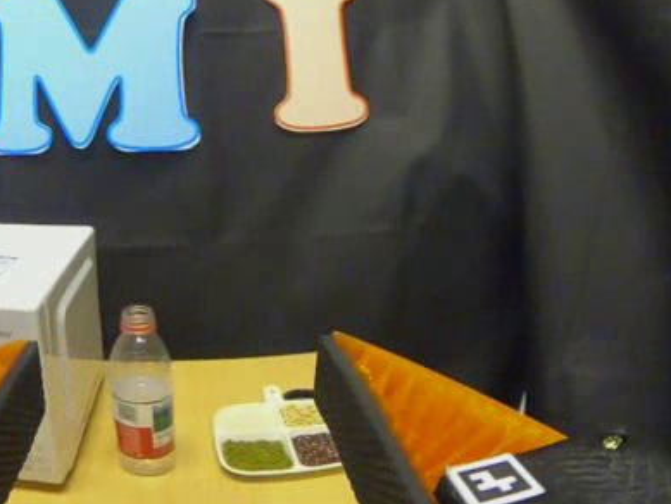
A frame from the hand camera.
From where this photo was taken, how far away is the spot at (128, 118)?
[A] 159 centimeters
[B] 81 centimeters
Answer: B
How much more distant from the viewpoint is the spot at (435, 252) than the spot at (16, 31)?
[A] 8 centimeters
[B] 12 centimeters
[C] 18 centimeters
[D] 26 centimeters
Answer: D
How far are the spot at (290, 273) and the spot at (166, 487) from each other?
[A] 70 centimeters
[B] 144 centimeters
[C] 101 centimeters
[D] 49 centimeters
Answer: D
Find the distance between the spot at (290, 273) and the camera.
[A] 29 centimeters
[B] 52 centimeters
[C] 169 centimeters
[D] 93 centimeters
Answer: D
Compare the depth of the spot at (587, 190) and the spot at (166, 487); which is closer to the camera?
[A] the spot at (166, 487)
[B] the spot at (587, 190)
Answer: A
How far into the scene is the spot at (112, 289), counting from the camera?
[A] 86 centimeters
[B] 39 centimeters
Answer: A
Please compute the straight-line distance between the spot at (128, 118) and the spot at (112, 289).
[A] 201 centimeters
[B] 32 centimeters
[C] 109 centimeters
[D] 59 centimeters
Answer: B
